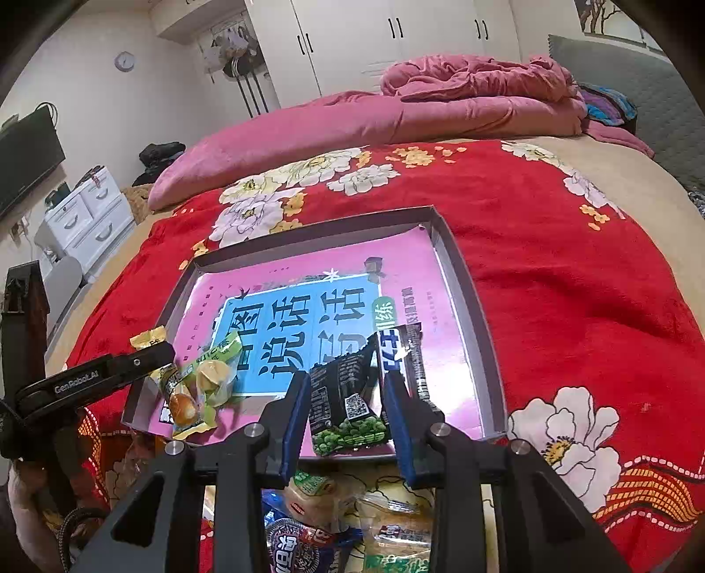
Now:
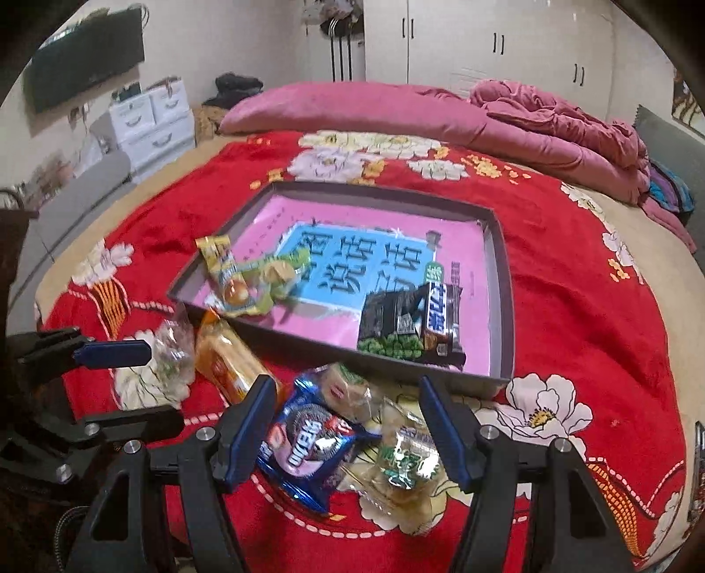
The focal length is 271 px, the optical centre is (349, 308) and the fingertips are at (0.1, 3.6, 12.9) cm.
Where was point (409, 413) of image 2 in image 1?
[390, 502]
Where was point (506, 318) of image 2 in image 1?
[482, 339]
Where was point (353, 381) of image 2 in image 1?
[312, 492]
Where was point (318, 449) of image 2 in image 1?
[298, 567]
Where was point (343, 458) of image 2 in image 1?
[329, 567]
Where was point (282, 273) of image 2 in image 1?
[213, 377]
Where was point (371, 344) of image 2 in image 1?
[325, 436]
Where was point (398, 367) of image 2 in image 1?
[364, 455]
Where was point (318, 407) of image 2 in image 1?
[289, 520]
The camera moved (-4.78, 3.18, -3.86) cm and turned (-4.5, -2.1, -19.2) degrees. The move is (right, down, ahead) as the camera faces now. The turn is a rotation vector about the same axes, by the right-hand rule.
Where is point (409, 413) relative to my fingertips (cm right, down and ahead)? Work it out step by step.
Match in image 1: (390, 502)
Lens distortion: too large to triangulate
Depth ≈ 17.1 cm
Right of the camera ≈ 4.0 cm
Down from the camera ≈ 7.1 cm
Offset = (right, down, depth) - fingertips = (4.0, 7.1, 17.1) - (0.1, 3.6, 12.9) = (3.9, 3.5, 4.2) cm
Between the fingers? no
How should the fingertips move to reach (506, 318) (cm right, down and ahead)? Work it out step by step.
Match in image 1: (482, 339)
Lens distortion: too large to triangulate
Depth ≈ 19.9 cm
Right of the camera ≈ 13.1 cm
Down from the camera ≈ 0.8 cm
Offset = (right, down, depth) - fingertips = (13.1, 0.8, 19.9) - (0.1, 3.6, 12.9) = (13.0, -2.8, 7.0) cm
Between the fingers? no
